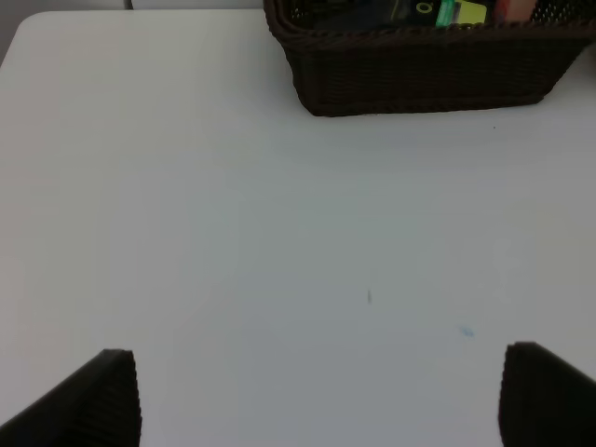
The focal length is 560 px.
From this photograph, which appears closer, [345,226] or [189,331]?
[189,331]

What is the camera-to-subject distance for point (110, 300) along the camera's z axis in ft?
1.375

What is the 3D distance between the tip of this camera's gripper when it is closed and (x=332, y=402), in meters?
0.269

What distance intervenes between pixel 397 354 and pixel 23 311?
27.0 centimetres

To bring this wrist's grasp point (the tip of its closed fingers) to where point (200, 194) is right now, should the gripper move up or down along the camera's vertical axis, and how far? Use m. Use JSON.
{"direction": "up", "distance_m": 0.058}

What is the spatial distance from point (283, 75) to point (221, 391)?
1.080ft

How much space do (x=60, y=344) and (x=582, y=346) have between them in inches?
14.47

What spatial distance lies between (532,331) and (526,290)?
0.034 metres

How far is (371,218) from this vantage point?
1.543 feet

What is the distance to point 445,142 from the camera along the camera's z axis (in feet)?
1.719

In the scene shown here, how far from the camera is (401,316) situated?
1.368 feet

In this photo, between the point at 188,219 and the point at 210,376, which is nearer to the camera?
the point at 210,376

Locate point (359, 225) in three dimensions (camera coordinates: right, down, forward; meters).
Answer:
(0.047, -0.001, 0.465)

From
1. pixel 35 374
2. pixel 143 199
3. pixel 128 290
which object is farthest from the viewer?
pixel 143 199

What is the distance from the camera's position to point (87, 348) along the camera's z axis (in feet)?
1.300

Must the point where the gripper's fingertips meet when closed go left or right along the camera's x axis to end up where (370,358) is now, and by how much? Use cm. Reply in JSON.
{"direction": "right", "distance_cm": 4.4}

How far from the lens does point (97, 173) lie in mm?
491

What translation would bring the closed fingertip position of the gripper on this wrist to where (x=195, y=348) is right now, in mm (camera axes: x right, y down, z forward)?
(-79, 55, 274)

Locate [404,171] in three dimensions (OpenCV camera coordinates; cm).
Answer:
(9.0, -4.9, 50.2)

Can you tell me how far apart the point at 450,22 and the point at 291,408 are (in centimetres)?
40.8

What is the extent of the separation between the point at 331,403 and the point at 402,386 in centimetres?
5.0

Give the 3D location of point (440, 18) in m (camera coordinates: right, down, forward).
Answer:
(0.138, -0.209, 0.570)

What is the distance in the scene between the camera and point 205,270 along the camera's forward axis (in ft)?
1.430

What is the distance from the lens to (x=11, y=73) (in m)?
0.565

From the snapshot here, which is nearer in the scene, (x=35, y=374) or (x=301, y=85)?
(x=35, y=374)

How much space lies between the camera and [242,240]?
1.488 feet

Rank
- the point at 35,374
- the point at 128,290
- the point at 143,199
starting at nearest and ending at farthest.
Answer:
the point at 35,374 → the point at 128,290 → the point at 143,199
